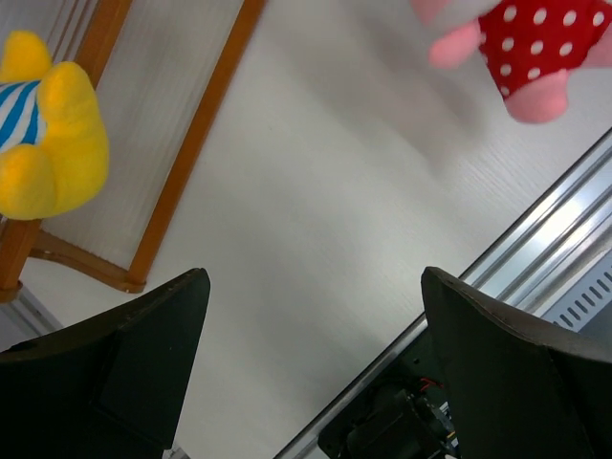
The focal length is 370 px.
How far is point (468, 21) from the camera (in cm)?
27.5
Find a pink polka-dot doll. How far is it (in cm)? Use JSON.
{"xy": [534, 42], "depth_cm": 26.6}
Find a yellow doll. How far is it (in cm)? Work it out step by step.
Pixel: (54, 141)
Endpoints: (54, 66), (54, 215)
Size in pixels = 215 - 66 = 149 px
Physical size: about 9.4 cm
Distance from the camera = focal length * physical size / size in pixels = 370 * 9.4 / 149 = 23.3 cm
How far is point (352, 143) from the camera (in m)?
0.427
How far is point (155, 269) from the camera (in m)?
0.445
